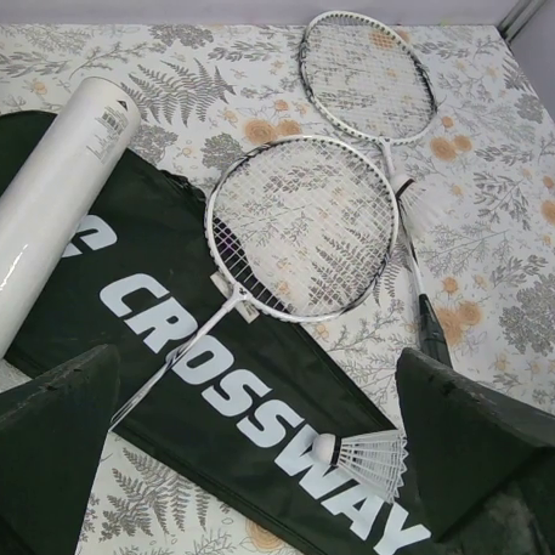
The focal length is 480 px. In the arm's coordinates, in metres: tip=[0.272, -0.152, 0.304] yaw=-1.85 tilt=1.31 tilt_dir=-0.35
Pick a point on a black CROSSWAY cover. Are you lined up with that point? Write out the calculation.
Black CROSSWAY cover: pixel (52, 279)
Spot straight below the gripper: (167, 454)
Offset right in the image ≈ -0.116 m
Offset up in the image ≈ 0.145 m
Image right, in the arm's axes = (cos(yaw), sin(yaw)) = (cos(-1.85), sin(-1.85)) = (-0.276, -0.961)
Image up, in the arm's axes = (-sin(yaw), cos(yaw)) = (0.961, -0.276)
Move = offset right × image right + offset up × image up = -0.116 × (-0.276, -0.961) + 0.145 × (0.961, -0.276) = (0.171, 0.071) m
Target = tip + move = (0.272, -0.152) + (0.171, 0.071) = (0.443, -0.081) m
Length of the move = √(0.171² + 0.071²) = 0.185 m
Lined up (within 0.02 m)? 0.185 ≥ 0.02, so no
